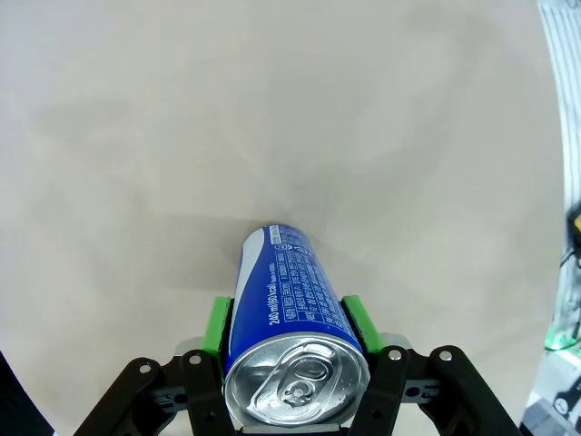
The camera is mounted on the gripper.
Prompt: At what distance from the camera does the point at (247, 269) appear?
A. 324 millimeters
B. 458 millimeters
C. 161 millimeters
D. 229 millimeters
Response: C

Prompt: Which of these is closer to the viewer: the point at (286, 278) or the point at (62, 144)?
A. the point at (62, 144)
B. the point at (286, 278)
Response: B

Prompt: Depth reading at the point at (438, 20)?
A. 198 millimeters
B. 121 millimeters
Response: A

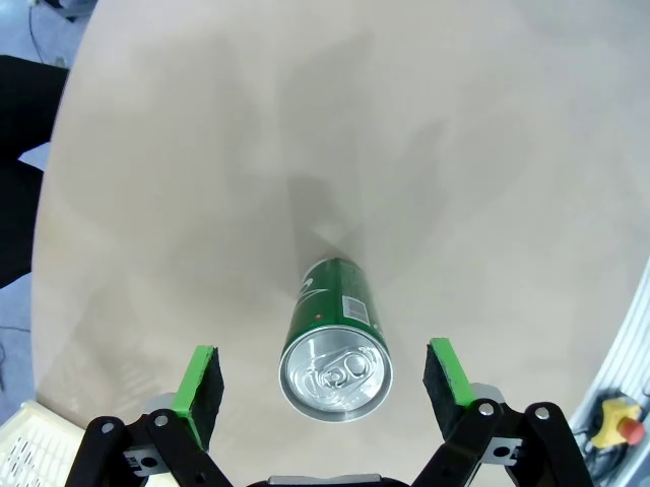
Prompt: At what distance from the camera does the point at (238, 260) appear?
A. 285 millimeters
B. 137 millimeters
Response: A

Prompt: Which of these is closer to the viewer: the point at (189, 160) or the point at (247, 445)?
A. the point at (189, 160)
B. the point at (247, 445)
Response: A

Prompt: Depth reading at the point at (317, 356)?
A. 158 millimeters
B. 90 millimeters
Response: A

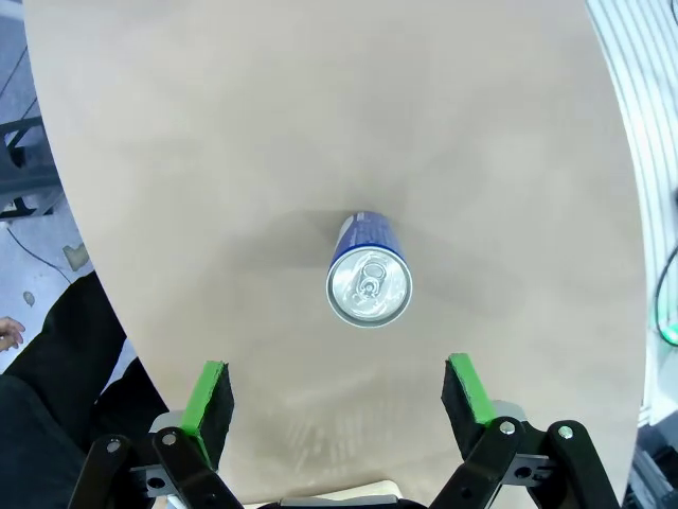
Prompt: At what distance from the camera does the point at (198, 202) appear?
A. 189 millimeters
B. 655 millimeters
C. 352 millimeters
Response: C

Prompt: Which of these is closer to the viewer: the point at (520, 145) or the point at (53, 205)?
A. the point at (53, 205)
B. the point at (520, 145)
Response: B

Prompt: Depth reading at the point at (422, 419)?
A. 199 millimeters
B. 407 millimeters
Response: B

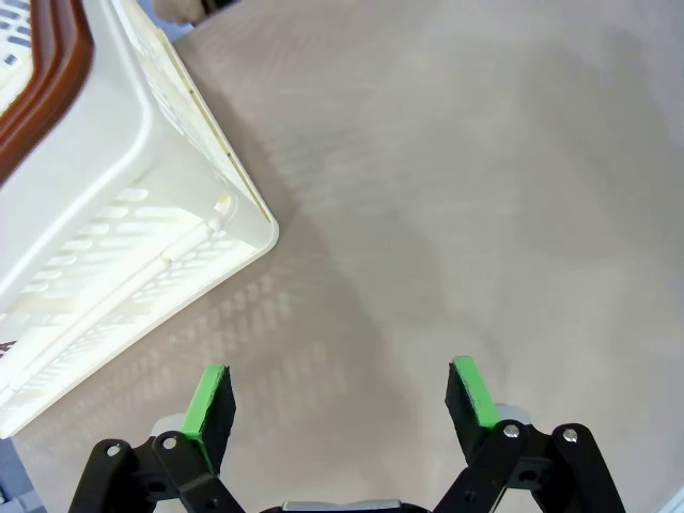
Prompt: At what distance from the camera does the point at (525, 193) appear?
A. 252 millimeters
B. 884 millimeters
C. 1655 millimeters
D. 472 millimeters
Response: A

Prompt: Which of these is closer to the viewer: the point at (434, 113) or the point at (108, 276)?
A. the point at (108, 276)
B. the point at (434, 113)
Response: A

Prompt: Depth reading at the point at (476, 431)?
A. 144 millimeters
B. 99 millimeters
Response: B

